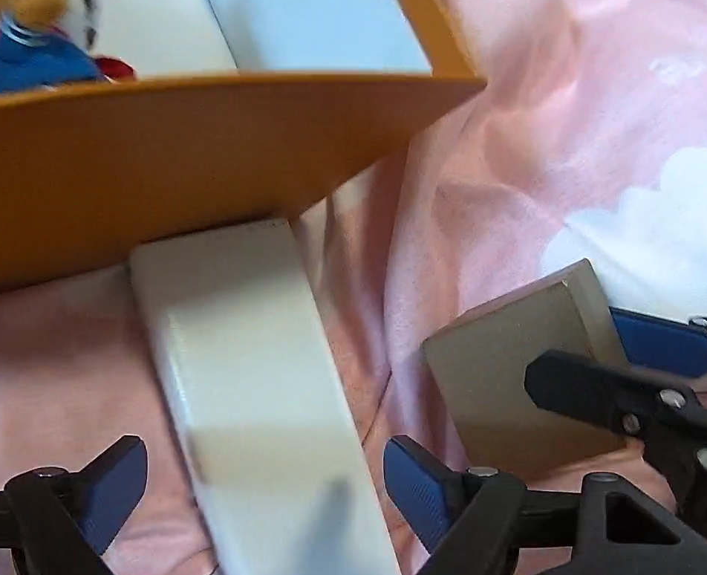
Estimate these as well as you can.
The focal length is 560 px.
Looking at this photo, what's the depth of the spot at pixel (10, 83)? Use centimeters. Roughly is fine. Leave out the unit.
13
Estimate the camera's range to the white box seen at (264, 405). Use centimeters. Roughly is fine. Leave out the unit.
18
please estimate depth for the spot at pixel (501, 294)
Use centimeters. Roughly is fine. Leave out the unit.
22
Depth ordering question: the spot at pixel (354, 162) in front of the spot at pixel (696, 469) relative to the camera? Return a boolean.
false
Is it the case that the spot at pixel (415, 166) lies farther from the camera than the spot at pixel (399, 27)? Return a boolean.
true
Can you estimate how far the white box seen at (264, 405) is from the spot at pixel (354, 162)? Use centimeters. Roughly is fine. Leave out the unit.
9
